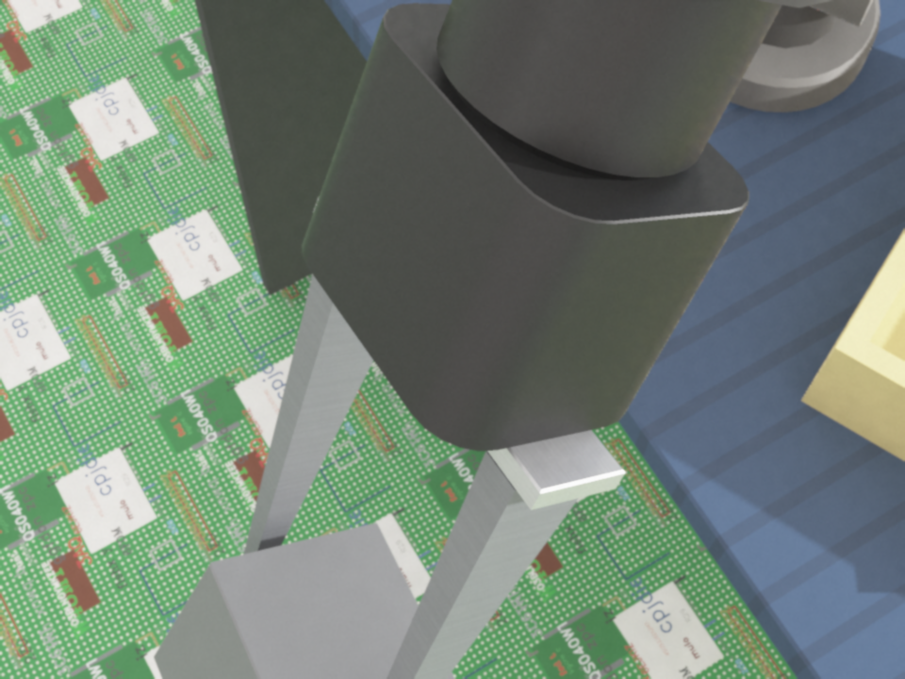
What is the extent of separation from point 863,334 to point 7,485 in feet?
4.189

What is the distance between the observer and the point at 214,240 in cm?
189.1

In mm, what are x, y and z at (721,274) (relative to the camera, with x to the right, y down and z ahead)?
(162, -39, 843)

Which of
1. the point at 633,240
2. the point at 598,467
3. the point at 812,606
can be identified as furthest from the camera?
the point at 812,606

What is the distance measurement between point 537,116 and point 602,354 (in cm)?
5.4

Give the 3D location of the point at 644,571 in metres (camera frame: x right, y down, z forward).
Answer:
(0.235, 0.284, 1.711)

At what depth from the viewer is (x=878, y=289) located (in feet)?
2.481

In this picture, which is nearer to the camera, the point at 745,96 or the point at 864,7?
the point at 864,7

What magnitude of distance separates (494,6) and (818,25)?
656 mm

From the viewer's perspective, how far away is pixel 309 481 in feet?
1.263

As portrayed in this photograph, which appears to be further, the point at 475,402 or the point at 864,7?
the point at 864,7

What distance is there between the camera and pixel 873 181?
871 mm

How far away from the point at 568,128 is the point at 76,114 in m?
1.827

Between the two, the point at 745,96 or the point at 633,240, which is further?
the point at 745,96

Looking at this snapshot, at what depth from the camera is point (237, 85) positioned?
1433 mm

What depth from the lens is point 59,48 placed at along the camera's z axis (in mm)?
2016

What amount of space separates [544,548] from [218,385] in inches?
18.39

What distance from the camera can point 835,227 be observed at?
0.857 meters

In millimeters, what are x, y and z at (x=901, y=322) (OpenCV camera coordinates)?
(266, -10, 828)

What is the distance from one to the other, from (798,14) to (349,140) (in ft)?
2.012

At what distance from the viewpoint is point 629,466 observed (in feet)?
5.798

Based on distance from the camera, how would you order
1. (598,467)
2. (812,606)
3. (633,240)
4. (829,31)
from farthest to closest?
(829,31) → (812,606) → (598,467) → (633,240)

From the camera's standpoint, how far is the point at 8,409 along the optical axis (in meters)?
1.786
